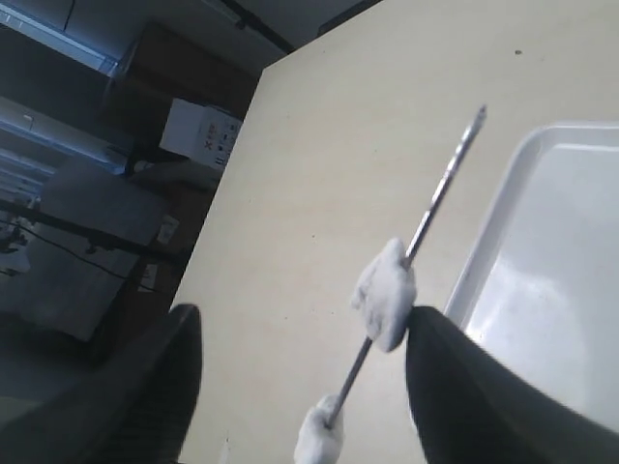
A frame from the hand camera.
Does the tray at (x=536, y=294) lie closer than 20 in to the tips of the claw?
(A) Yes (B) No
(A)

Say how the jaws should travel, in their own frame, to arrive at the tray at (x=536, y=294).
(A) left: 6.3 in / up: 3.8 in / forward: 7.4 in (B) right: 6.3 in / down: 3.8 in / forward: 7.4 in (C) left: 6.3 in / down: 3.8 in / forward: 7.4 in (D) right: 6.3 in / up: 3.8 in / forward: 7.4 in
(B)

